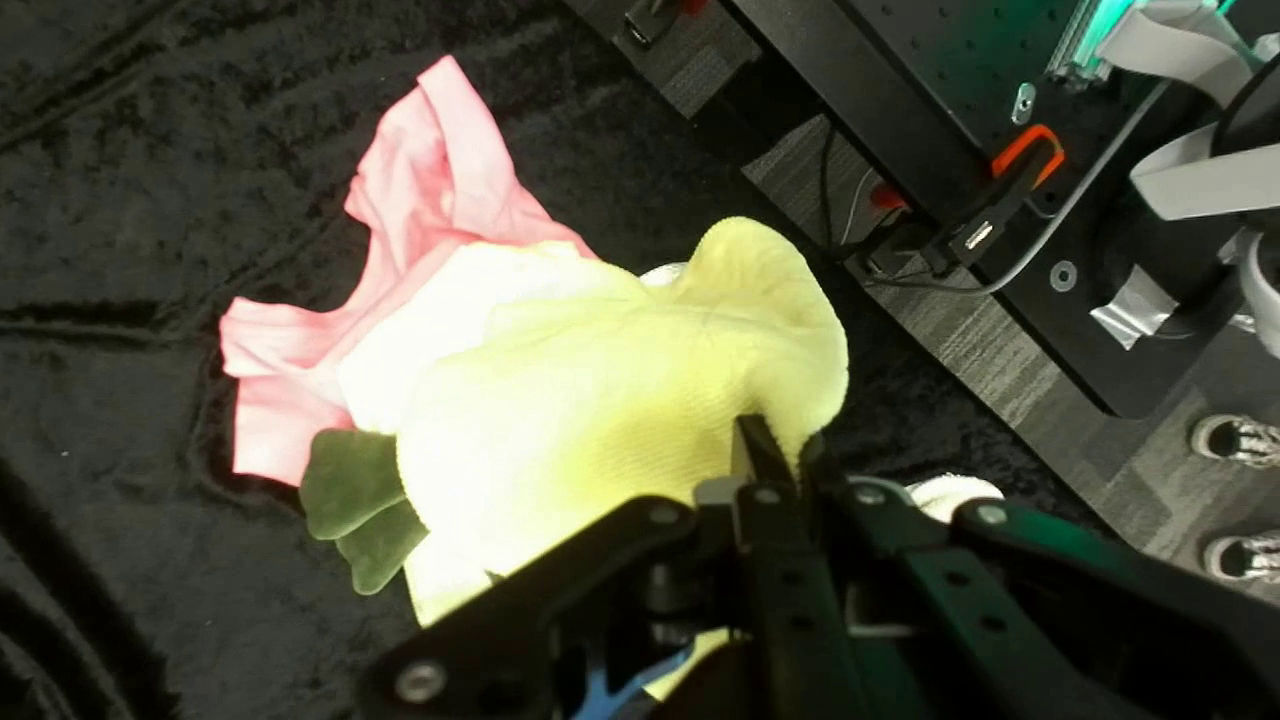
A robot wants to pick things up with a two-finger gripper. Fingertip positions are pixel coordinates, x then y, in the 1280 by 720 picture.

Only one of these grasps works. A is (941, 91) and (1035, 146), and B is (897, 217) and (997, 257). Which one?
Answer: B

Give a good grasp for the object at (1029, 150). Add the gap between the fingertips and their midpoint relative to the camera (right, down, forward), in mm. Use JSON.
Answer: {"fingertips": [[927, 188], [1010, 237]], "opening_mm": 62, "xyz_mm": [197, -91, 441]}

